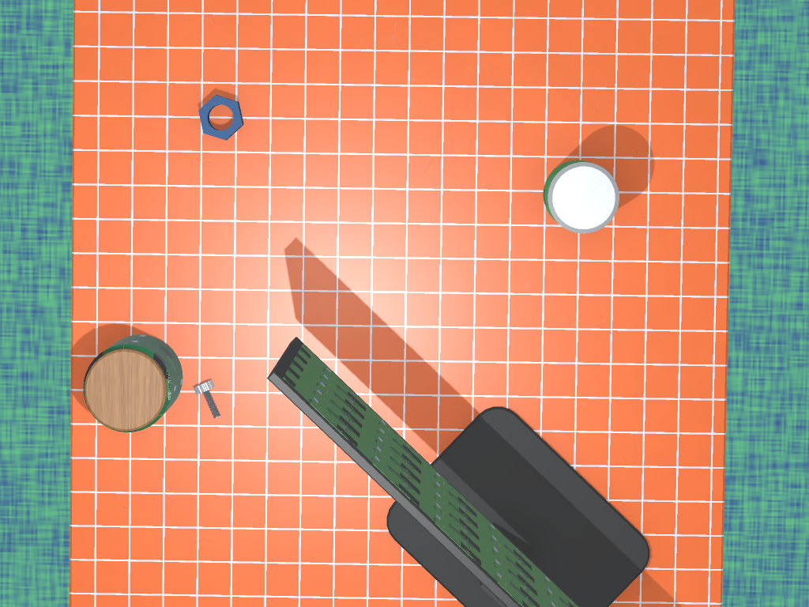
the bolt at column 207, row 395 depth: 2.8 m
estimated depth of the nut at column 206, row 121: 2.7 m
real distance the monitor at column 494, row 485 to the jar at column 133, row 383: 0.4 m
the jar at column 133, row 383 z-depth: 2.6 m
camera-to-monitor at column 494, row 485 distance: 2.8 m
